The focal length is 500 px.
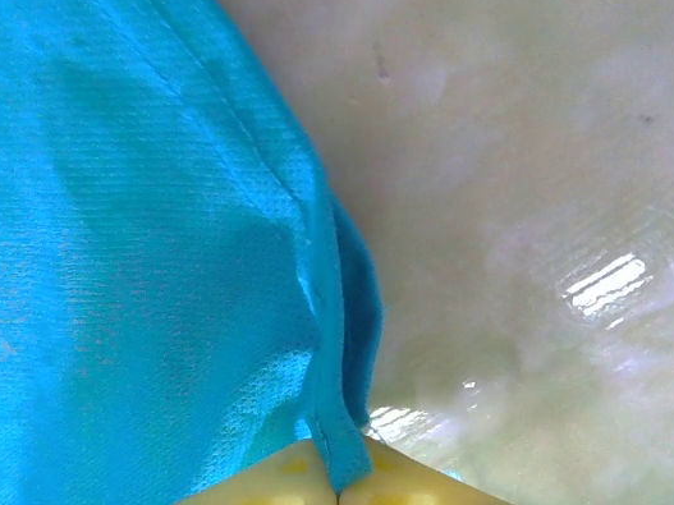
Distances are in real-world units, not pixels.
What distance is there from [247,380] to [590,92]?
8.3 cm

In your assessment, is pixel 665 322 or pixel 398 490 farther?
pixel 665 322

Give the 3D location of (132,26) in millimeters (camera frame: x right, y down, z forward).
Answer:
(-37, -41, 90)

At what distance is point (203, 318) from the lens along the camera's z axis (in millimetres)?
103

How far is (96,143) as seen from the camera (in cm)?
9.6

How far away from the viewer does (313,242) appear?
0.309 ft

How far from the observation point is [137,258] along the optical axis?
0.10m

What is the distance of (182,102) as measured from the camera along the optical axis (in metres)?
0.09

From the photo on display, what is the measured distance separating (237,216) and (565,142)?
61mm

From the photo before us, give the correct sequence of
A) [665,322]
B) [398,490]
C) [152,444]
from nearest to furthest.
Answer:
[398,490], [665,322], [152,444]

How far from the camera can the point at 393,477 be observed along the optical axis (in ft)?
0.24

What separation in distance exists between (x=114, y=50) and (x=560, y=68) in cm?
7.9

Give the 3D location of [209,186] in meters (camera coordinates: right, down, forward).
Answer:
(-0.025, -0.013, 0.096)

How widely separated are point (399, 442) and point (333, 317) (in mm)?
34

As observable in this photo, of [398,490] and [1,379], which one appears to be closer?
[398,490]

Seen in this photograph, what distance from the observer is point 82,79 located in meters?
0.09

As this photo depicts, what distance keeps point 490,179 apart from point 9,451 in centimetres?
13.0

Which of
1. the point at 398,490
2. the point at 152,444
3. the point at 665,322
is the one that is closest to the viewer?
the point at 398,490

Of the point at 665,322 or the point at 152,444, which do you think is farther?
the point at 152,444

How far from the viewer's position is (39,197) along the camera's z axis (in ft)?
0.33

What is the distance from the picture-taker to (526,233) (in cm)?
9.2

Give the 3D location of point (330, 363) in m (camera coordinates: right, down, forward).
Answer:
(-0.001, 0.021, 0.096)
